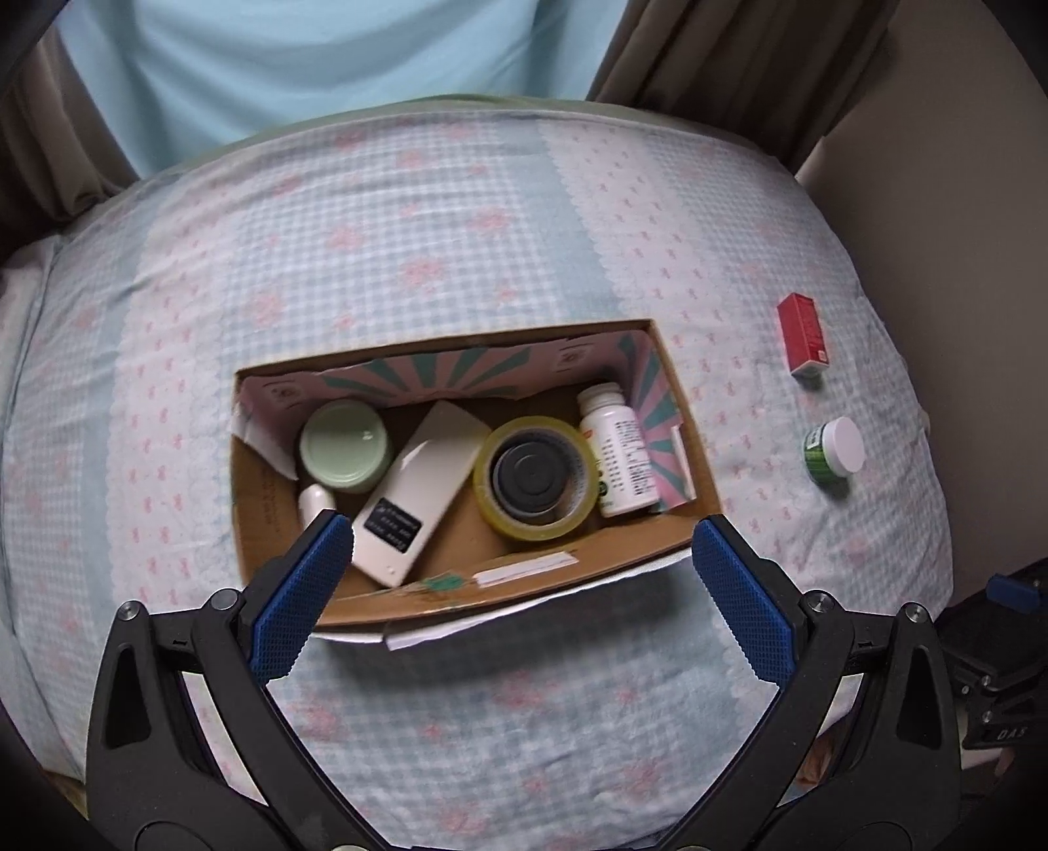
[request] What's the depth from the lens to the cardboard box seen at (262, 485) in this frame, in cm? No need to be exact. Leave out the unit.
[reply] 25
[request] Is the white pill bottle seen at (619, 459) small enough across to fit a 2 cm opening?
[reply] No
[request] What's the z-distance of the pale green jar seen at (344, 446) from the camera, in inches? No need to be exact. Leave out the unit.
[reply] 11
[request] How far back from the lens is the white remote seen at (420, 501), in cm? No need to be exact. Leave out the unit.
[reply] 31
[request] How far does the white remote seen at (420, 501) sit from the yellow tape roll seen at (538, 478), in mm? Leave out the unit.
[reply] 96
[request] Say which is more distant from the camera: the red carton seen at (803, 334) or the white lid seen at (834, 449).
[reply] red carton
